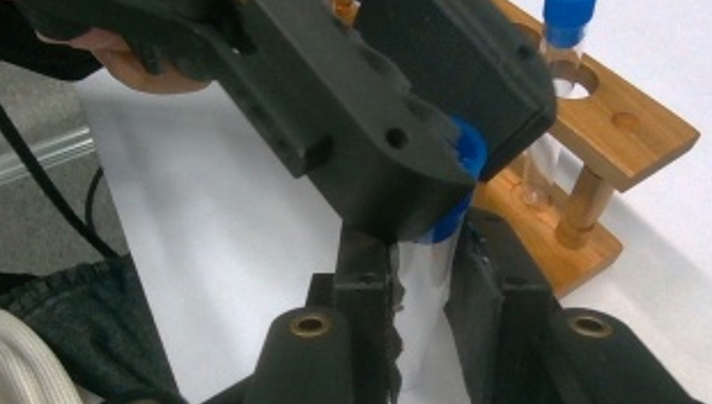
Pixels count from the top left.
Guess how far pixel 559,384 is from the lens. A rough figure will do.
6 cm.
Depth comparison between pixel 543,161 and the wooden rack located at 618,129: which is farther?
Pixel 543,161.
the camera and pixel 196,292 less than 10 cm apart?
No.
Depth to pixel 47,301, please. A rough figure will do.
29 cm.
Can you tell how far pixel 109,308 is from the camera? A rough figure will do.
29 cm.
